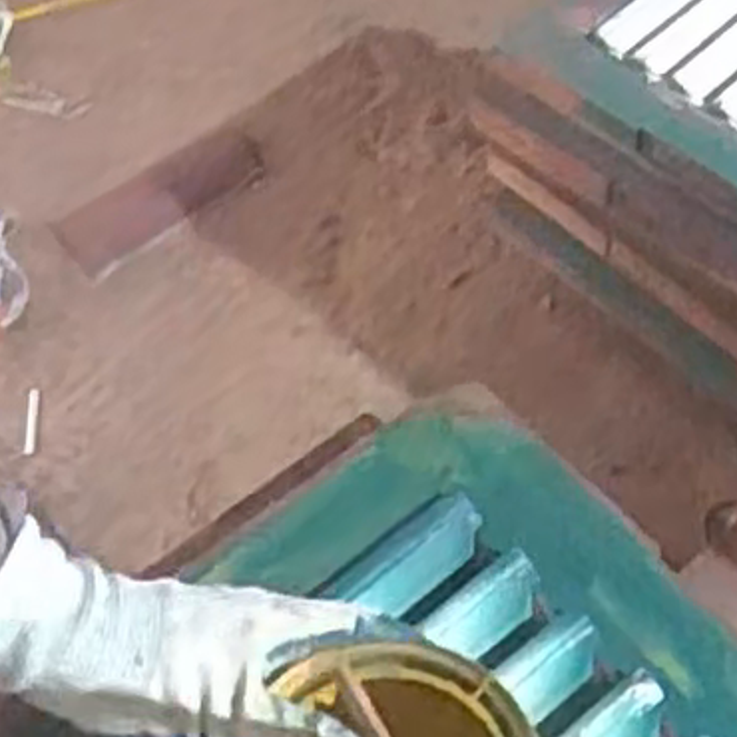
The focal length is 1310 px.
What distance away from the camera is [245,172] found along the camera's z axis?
133.9 centimetres

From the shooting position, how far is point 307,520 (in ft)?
2.100

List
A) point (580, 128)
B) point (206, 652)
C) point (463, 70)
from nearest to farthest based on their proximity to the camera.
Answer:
1. point (206, 652)
2. point (580, 128)
3. point (463, 70)

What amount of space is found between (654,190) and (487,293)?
0.279 meters

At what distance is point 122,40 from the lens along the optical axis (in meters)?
1.452

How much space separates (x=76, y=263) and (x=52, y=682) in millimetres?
902

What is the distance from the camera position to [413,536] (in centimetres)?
63.7

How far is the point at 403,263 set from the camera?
128.5 cm

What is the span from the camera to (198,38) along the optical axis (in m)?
1.427

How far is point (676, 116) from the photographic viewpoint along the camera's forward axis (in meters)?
0.988

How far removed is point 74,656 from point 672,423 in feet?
2.617

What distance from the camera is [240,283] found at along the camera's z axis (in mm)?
1280

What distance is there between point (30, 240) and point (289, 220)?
251mm

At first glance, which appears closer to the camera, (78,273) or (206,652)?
(206,652)

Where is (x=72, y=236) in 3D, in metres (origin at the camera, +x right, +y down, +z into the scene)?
(-0.289, -0.131, 1.317)

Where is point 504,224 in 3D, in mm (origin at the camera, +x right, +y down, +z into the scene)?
(131, -139, 1243)

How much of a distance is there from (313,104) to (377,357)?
324 millimetres

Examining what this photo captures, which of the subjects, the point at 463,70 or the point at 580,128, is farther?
the point at 463,70

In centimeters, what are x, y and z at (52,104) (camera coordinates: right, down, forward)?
(-33.4, -28.2, 142.3)

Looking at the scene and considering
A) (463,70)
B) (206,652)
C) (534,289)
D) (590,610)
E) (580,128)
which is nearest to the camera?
(206,652)

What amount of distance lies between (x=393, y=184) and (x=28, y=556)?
0.924 meters

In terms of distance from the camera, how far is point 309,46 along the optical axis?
1.412 metres

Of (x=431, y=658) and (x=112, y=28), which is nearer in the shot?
(x=431, y=658)
